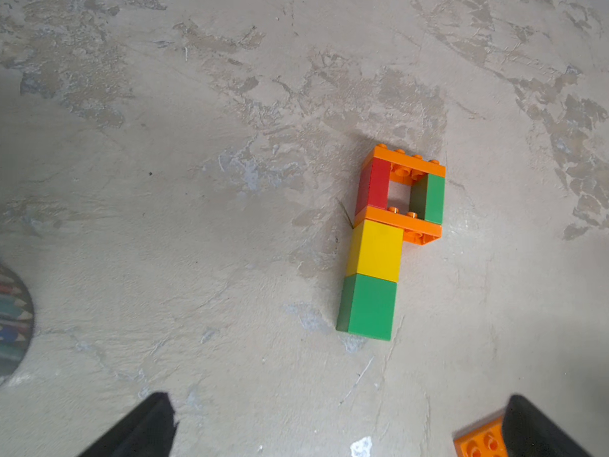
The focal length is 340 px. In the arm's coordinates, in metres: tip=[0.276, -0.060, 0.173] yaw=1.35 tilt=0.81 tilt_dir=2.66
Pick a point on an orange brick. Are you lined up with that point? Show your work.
Orange brick: at (482, 453)
Where the gripper would land, going straight down: (282, 367)
Gap right in the image ~ 0.147 m
Gap up in the image ~ -0.057 m
Image right, in the arm's axes = (cos(yaw), sin(yaw)) = (cos(1.35), sin(1.35)) = (0.219, 0.976)
Image up, in the arm's axes = (-sin(yaw), cos(yaw)) = (-0.976, 0.219)
Move = gap right * image right + gap up * image up = 0.147 * (0.219, 0.976) + (-0.057) * (-0.976, 0.219) = (0.088, 0.131) m
Goal = tip + move = (0.276, -0.060) + (0.088, 0.131) = (0.364, 0.071) m
Distance to move = sqrt(0.088**2 + 0.131**2) = 0.158 m
Lined up (within 0.02 m)? 0.158 >= 0.02, so no
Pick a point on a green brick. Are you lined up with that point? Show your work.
Green brick: at (368, 302)
Where the gripper would land, going straight down: (282, 367)
Gap right in the image ~ 0.053 m
Gap up in the image ~ 0.041 m
Image right, in the arm's axes = (cos(yaw), sin(yaw)) = (cos(1.35), sin(1.35)) = (0.219, 0.976)
Image up, in the arm's axes = (-sin(yaw), cos(yaw)) = (-0.976, 0.219)
Move = gap right * image right + gap up * image up = 0.053 * (0.219, 0.976) + 0.041 * (-0.976, 0.219) = (-0.028, 0.061) m
Goal = tip + move = (0.276, -0.060) + (-0.028, 0.061) = (0.248, 0.001) m
Distance to move = sqrt((-0.028)**2 + 0.061**2) = 0.067 m
Lined up (within 0.02 m)? 0.067 >= 0.02, so no
